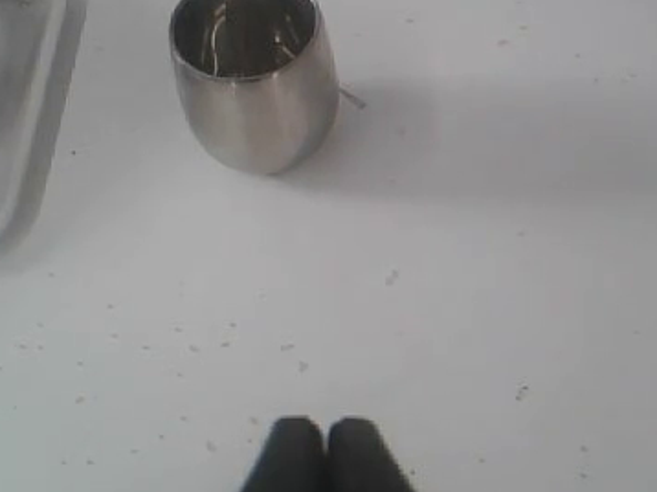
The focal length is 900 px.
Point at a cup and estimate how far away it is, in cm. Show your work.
Pixel: (250, 48)
Opposite edges: (178, 91), (331, 53)
Apparent span = √((331 - 178)² + (91 - 53)²) = 158 px
Real span ≈ 7.1 cm
Depth = focal length · real span / apparent span = 900 · 7.1 / 158 = 40.4 cm
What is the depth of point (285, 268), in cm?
41.9
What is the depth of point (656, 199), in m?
0.425
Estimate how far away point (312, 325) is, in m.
0.402
